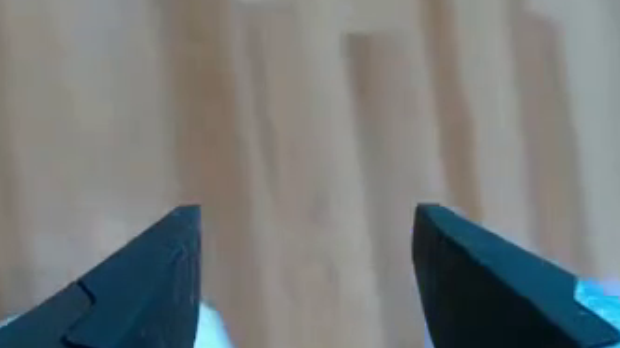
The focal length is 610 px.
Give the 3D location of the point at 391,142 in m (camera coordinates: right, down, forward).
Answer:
(0.041, -0.017, 0.315)

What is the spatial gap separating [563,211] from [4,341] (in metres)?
0.321

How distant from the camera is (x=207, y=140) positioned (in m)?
0.299

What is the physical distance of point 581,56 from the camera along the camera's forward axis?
1.075ft

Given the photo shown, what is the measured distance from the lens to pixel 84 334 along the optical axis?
62mm

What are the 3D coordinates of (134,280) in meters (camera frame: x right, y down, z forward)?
(-0.022, 0.013, 0.075)

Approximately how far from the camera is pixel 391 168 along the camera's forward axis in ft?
1.040

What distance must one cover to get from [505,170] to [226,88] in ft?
0.499

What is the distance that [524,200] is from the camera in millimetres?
332

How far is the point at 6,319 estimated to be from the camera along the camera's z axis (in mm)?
301

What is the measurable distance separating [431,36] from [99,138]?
175 mm

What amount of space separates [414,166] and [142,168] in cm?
13.8

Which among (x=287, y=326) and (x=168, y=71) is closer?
(x=168, y=71)

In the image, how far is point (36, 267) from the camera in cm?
30.1

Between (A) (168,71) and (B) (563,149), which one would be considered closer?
(A) (168,71)

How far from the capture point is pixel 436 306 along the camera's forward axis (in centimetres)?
9.9

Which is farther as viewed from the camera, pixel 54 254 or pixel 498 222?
pixel 498 222

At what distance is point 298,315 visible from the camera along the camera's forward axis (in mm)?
317

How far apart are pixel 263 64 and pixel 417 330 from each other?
0.160 meters

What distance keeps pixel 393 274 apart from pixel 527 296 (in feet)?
0.828

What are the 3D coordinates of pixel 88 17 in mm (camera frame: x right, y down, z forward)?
(-108, -76, 281)
